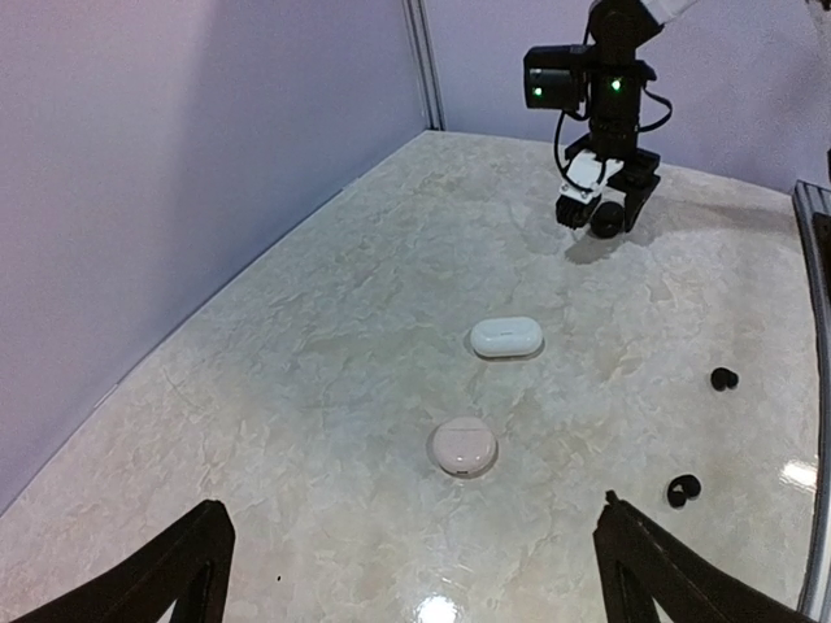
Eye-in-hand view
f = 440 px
Query: If you covered the half of the photo that does show the black earbud at (684, 487), which half would stay visible, right or left?
Result: left
Query: In photo terms, if a rope tied to the black earbud at (684, 487) is pulled rightwards, does the black earbud at (684, 487) move toward the centre or away from the centre?
Result: away from the centre
